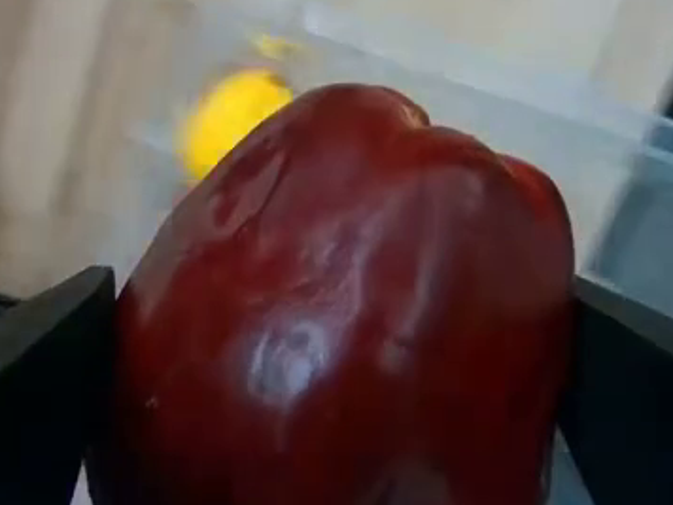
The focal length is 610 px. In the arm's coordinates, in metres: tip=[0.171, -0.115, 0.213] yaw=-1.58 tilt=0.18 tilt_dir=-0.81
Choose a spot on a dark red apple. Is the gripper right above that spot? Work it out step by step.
Dark red apple: pixel (348, 301)
Going straight down, the gripper lands at: (323, 299)
Gap right in the image ~ -0.004 m
Gap up in the image ~ 0.014 m
Image right, in the arm's axes = (cos(yaw), sin(yaw)) = (cos(-1.58), sin(-1.58)) = (-0.009, -1.000)
Image up, in the arm's axes = (-sin(yaw), cos(yaw)) = (1.000, -0.009)
Move = gap right * image right + gap up * image up = -0.004 * (-0.009, -1.000) + 0.014 * (1.000, -0.009) = (0.014, 0.004) m
New position = tip + move = (0.171, -0.115) + (0.014, 0.004) = (0.185, -0.111) m
Distance to move = sqrt(0.014**2 + 0.004**2) = 0.015 m
Lined up (within 0.02 m)? 0.015 < 0.02, so yes
